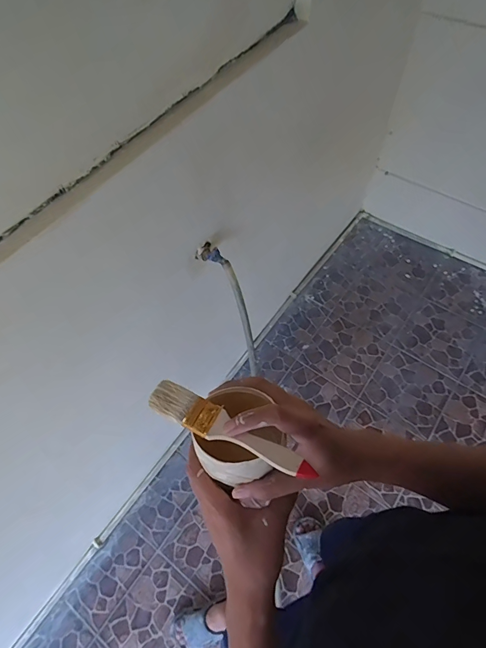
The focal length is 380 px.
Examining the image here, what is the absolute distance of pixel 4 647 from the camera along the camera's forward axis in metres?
1.243

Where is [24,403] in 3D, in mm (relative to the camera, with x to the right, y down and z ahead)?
(-839, 304, 1452)

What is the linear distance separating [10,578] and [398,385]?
1583 mm

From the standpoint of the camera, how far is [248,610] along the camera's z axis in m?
0.348

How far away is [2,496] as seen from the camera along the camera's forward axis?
4.441 feet

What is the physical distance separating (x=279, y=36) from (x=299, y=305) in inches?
44.02

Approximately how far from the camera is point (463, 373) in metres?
1.561

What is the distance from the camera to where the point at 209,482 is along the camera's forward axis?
38.8 cm

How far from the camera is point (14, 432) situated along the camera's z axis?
1421 mm

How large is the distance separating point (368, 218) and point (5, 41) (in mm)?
1736

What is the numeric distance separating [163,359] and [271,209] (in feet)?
2.561

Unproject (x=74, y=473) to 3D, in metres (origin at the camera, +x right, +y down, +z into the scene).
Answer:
(-0.661, 0.587, 1.487)

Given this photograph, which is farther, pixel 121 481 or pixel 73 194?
pixel 121 481

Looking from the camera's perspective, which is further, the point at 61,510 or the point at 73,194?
the point at 61,510

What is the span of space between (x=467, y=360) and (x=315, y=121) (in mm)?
1282

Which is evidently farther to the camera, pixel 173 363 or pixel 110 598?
pixel 173 363

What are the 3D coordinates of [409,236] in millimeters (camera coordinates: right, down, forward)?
(835, -440, 1897)

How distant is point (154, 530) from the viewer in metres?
1.374

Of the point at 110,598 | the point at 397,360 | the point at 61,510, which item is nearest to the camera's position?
the point at 110,598

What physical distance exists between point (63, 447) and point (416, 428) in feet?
4.562

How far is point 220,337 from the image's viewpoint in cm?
162.9

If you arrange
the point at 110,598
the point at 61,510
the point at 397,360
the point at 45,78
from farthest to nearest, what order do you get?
the point at 397,360
the point at 61,510
the point at 110,598
the point at 45,78

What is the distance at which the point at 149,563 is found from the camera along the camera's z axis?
1.325 m
